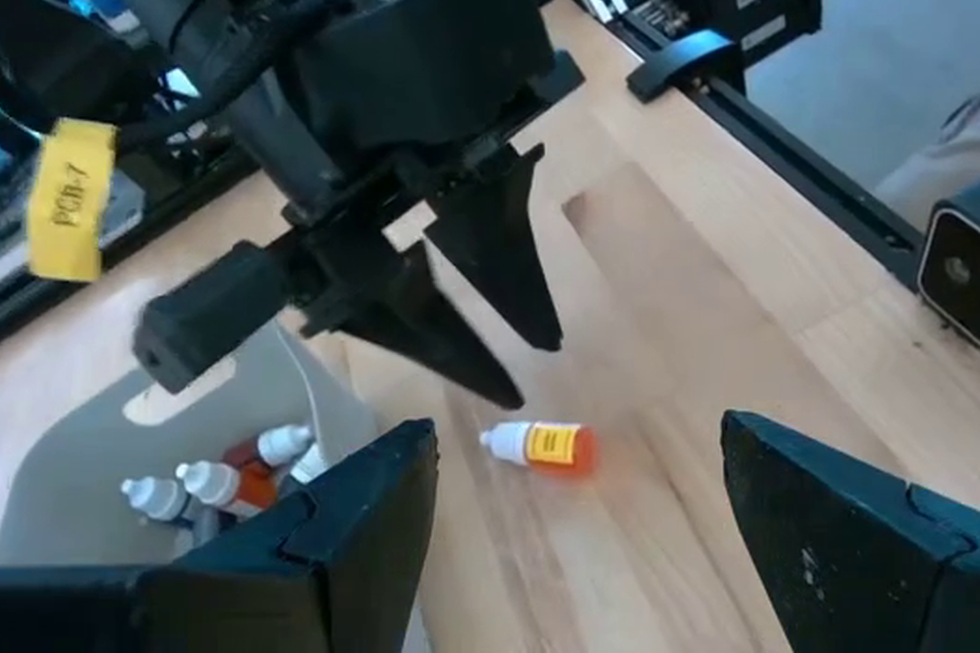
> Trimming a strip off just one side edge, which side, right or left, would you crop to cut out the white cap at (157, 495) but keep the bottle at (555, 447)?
left
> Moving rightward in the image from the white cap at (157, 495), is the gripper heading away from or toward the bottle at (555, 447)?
toward
